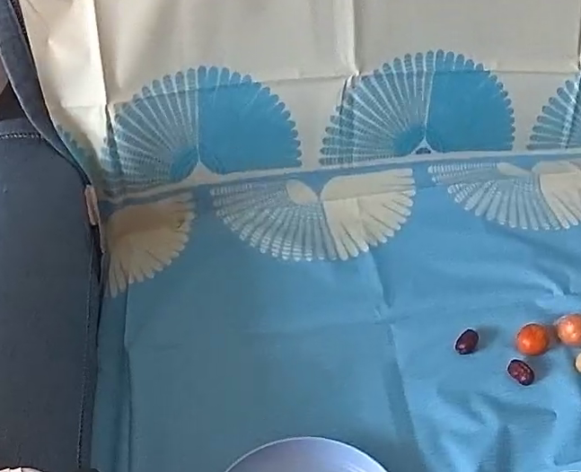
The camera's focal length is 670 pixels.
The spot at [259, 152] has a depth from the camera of 88.8cm.
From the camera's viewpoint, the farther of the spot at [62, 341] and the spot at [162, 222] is the spot at [162, 222].
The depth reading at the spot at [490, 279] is 79.3cm.
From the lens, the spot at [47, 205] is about 77.5cm away.
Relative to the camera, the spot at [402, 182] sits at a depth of 90.9cm.
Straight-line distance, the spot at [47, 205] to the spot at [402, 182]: 46.8cm.
